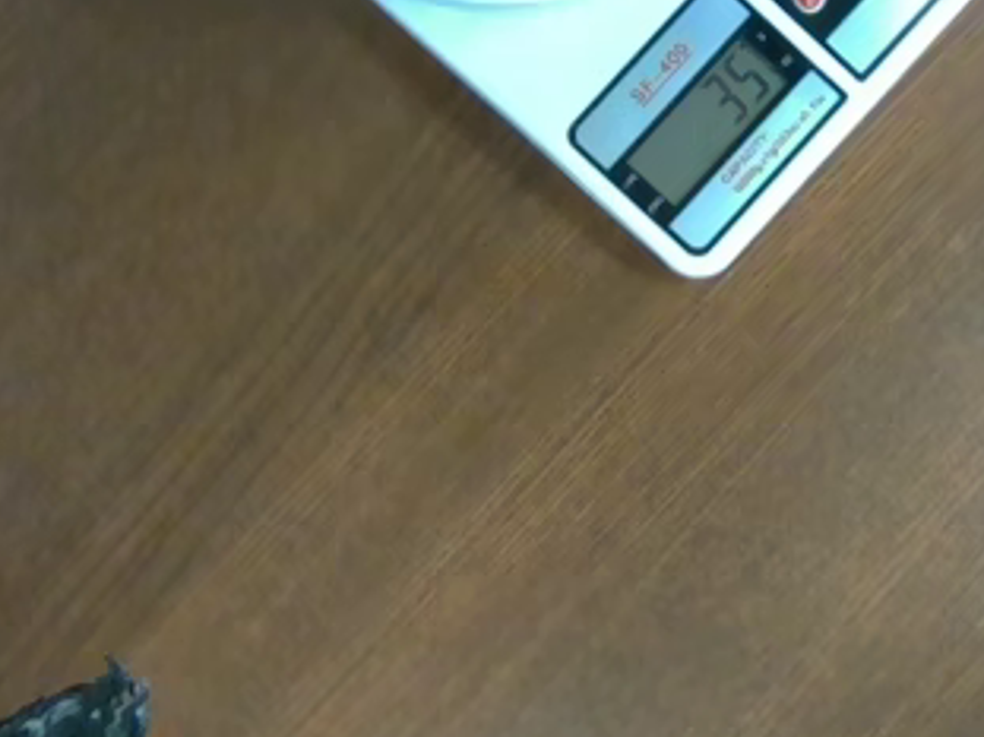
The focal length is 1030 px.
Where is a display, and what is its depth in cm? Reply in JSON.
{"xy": [741, 86], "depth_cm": 31.1}
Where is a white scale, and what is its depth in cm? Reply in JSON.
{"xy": [691, 42], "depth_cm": 30.9}
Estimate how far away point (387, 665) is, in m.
0.322
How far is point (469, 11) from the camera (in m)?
0.309
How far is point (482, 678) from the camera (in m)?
0.321
